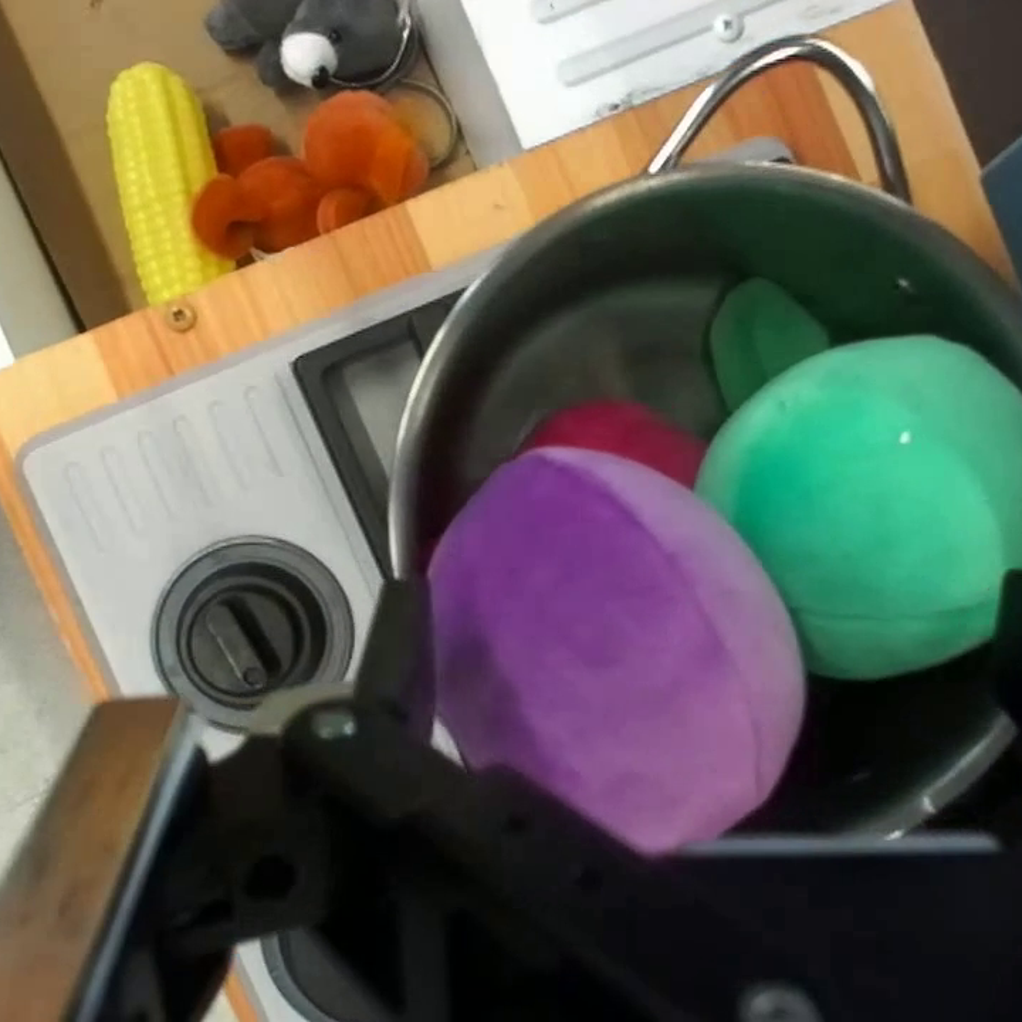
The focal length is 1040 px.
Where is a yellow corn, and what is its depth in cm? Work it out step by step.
Pixel: (163, 161)
Endpoints: (118, 189), (215, 171)
Apparent span = √((215 - 118)² + (189 - 171)²) = 99 px
True span ≈ 3.1 cm
Depth = focal length × true span / apparent span = 1040 × 3.1 / 99 = 32.6 cm
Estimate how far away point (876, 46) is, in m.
0.292
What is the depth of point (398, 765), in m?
0.100
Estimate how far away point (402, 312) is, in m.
0.269
